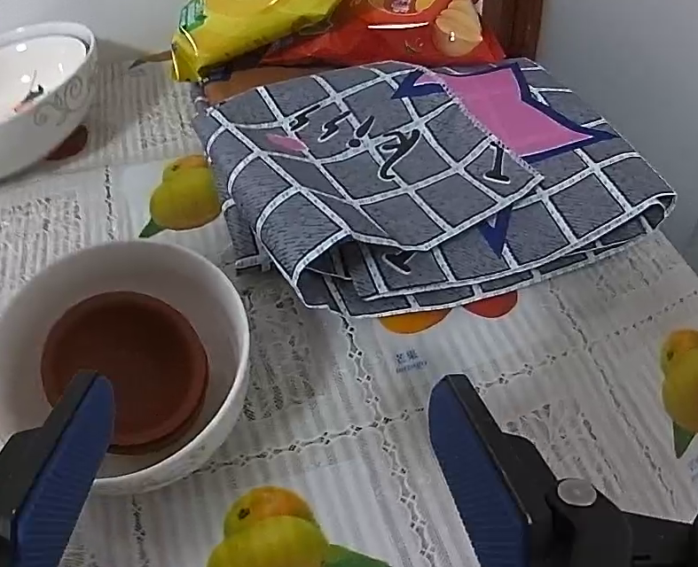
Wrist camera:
Now find how far the white bowl at (224,319) is from the point at (551,215). Measure in cm. Format: JSON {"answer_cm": 19.6}
Farther one, the folded grey checked cloth at (429,185) or the point at (24,493)? Format: JSON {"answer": "folded grey checked cloth at (429,185)"}
Depth of the point at (439,168) from the viewer in cm? Format: JSON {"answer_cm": 33.1}
Which of these is closer to the viewer: the point at (551,215) or the white bowl at (224,319)? Format: JSON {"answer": "white bowl at (224,319)"}
Between the point at (384,377) and the folded grey checked cloth at (429,185), what's the distance in cm? Format: JSON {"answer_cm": 11.9}
What is the distance between the camera and the point at (384,377) in cm? Format: JSON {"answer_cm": 27.4}
Tell me which of the point at (463,253) and the point at (283,104) is more distant from the lens. Format: JSON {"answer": "point at (283,104)"}
